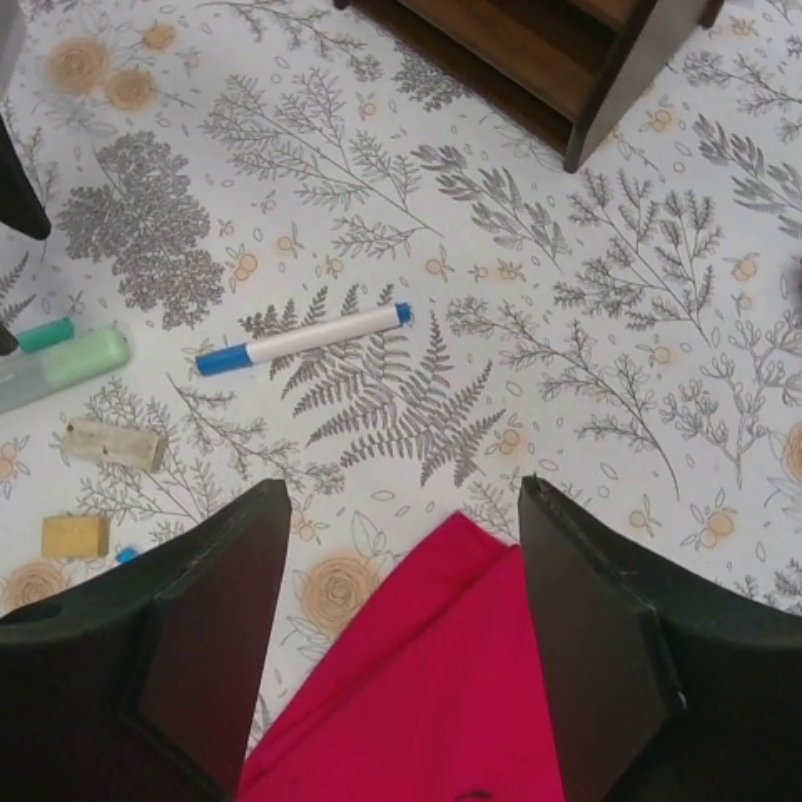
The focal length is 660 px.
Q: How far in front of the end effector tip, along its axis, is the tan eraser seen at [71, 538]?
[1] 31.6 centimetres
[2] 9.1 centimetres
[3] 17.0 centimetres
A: [2]
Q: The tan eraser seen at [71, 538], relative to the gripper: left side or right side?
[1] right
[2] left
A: [2]
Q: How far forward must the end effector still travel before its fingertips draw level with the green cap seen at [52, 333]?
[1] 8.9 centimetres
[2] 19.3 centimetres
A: [2]
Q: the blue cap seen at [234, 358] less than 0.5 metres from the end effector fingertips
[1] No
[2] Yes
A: [2]
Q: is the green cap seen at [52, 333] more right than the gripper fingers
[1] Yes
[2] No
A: [2]
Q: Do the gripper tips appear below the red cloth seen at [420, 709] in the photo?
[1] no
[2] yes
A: [1]
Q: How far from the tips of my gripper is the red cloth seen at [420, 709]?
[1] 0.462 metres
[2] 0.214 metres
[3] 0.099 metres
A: [2]
